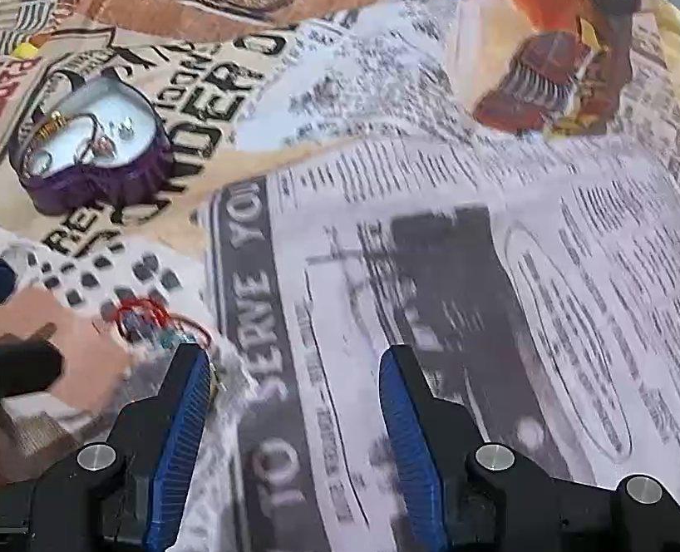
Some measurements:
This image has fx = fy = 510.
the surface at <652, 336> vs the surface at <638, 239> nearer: surface at <652, 336>
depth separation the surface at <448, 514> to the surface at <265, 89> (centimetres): 27
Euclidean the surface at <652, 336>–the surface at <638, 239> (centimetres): 7
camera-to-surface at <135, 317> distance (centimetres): 21
